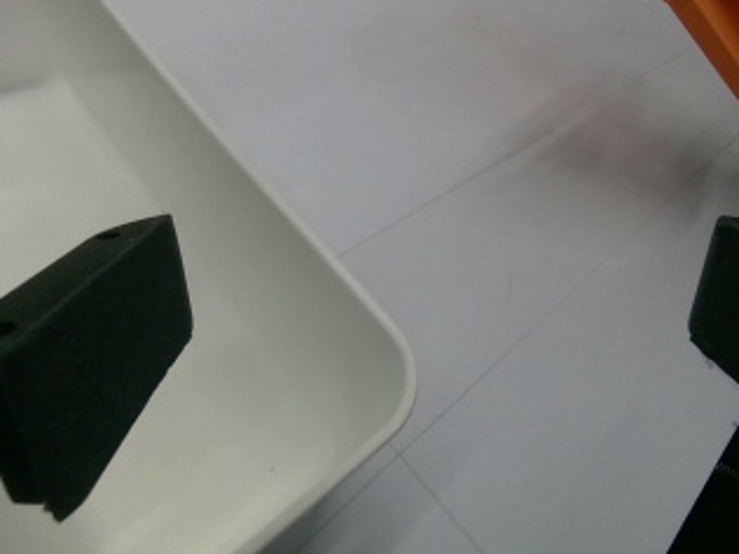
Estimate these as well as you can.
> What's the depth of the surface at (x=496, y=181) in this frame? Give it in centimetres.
31.7
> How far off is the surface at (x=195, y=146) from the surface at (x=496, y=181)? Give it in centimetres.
19.7
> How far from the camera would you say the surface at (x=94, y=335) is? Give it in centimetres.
6.8
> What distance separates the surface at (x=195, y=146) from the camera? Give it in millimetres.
180
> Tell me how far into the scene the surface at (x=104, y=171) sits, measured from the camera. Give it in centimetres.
25.7
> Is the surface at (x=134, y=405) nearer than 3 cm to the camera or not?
nope
